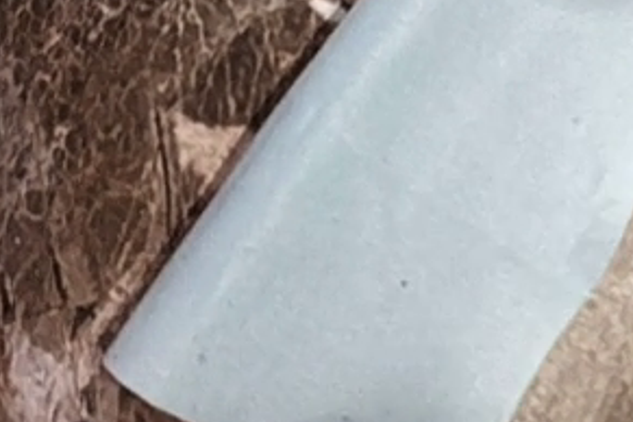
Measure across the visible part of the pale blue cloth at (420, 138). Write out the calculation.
True size ≈ 6.5 cm
Edge pixels: (311, 62), (606, 267)
Apparent size = sqrt((606 - 311)^2 + (267 - 62)^2) = 359 px
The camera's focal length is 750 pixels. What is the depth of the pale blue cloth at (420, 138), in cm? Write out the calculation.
Depth = focal length * true size / apparent size = 750 * 6.5 / 359 = 13.6 cm
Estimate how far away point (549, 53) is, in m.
0.141
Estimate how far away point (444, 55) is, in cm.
13.5
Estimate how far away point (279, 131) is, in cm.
12.1
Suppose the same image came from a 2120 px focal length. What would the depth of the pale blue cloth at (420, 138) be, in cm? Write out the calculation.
Depth = focal length * true size / apparent size = 2120 * 6.5 / 359 = 38.4 cm
